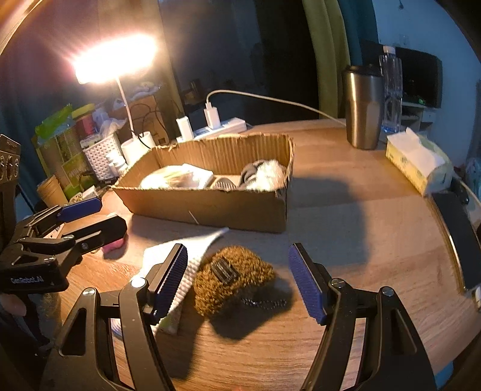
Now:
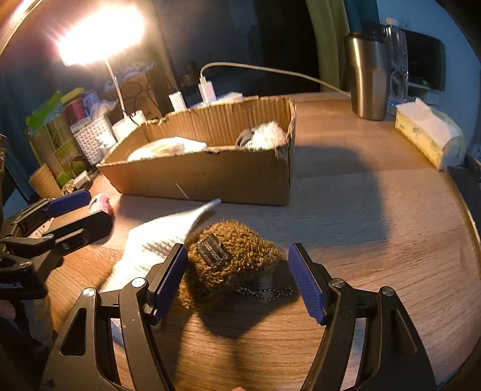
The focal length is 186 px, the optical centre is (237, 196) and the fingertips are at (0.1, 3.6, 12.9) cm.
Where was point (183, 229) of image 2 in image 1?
[198, 253]
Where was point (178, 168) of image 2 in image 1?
[192, 200]
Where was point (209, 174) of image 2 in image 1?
[220, 207]
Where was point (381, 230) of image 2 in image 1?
[362, 254]
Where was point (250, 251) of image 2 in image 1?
[253, 270]
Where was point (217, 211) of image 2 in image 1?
[225, 236]
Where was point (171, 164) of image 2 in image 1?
[186, 196]
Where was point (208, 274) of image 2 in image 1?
[220, 288]
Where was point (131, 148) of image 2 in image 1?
[142, 171]
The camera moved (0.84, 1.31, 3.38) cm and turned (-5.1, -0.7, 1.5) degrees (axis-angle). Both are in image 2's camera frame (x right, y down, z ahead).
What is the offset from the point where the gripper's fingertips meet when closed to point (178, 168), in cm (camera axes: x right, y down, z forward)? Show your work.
Same point in image 1: (192, 200)
Lens distortion: small
With the camera's turn undone = (192, 200) rotated by (5.1, 0.7, -1.5) degrees = (194, 185)
Disparity in y = 185 − 168 = 17 px
Pixels from centre = 185 − 196 = -11 px
Depth = (focal length × move down − pixels from centre × move ahead) ÷ disparity = (186 × 1.31 − (-11) × 3.38) ÷ 17 = (243.66 − (-37.18)) ÷ 17 = 280.84 ÷ 17 = 16.5 cm
Right of the camera ≈ -5.5 cm
Down from the camera ≈ -2.6 cm
From the fingertips = (right, down, depth) − fingertips = (-5.5, -2.6, 16.5) − (0.1, 3.6, 12.9) = (-5.6, -6.2, 3.6) cm
Between the fingers? no
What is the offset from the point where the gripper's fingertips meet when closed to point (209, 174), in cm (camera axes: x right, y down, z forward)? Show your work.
Same point in image 1: (220, 207)
Lens distortion: small
With the camera's turn undone = (220, 207) rotated by (5.1, 0.7, -1.5) degrees = (222, 191)
Disparity in y = 191 − 174 = 17 px
Pixels from centre = 191 − 196 = -5 px
Depth = (focal length × move down − pixels from centre × move ahead) ÷ disparity = (186 × 1.31 − (-5) × 3.38) ÷ 17 = (243.66 − (-16.9)) ÷ 17 = 260.56 ÷ 17 = 15.3 cm
Right of the camera = (x − centre x) × depth ÷ focal length = (209 − 237) × 15.3 ÷ 186 = -2.3 cm
Down from the camera = (y − centre y) × depth ÷ focal length = (174 − 196) × 15.3 ÷ 186 = -1.8 cm
From the fingertips = (right, down, depth) − fingertips = (-2.3, -1.8, 15.3) − (0.1, 3.6, 12.9) = (-2.4, -5.4, 2.4) cm
Between the fingers? no
